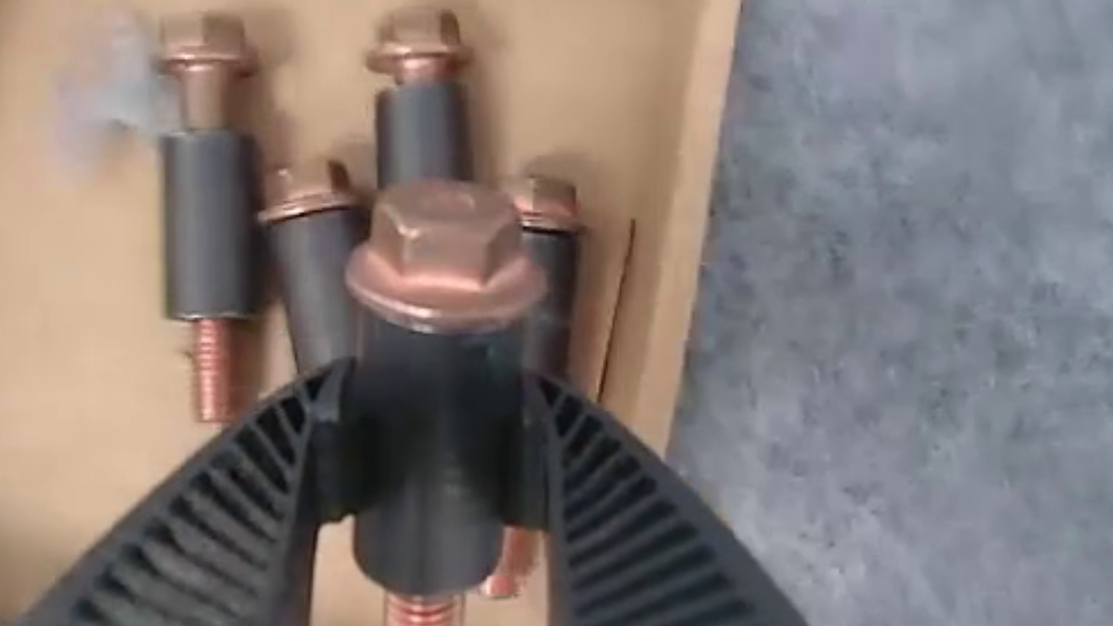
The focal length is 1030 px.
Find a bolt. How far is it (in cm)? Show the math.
Location: (419, 39)
Edge pixels: (374, 49), (460, 39)
Size in the image = sqrt((460 - 374)**2 + (49 - 39)**2) = 87 px
Real size ~ 1.9 cm
Depth = focal length * real size / size in the image = 1030 * 1.9 / 87 = 22.5 cm
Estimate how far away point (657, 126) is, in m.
0.219
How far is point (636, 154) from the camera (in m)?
0.226
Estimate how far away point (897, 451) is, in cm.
20.9
